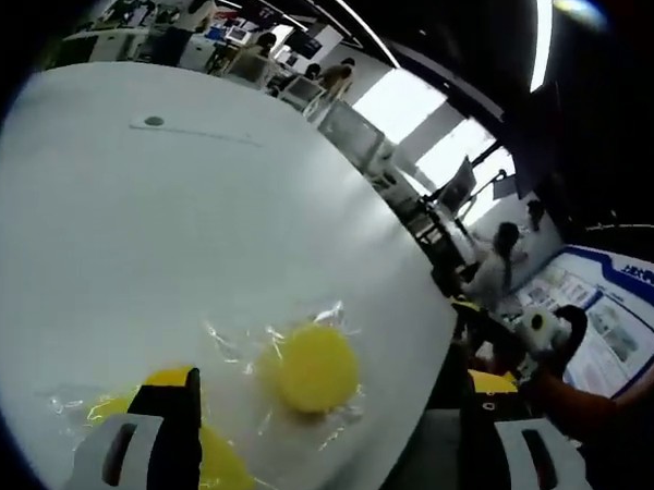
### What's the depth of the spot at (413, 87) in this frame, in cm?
Approximately 352.1 centimetres.

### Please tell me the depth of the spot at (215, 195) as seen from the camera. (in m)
The spot at (215, 195) sits about 0.262 metres away.

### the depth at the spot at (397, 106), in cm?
376.7 centimetres or so.

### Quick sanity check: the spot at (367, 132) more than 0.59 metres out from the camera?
Yes

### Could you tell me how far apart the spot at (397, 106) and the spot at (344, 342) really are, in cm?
Somewhere around 474.5 centimetres.

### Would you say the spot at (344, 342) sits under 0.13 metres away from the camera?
No

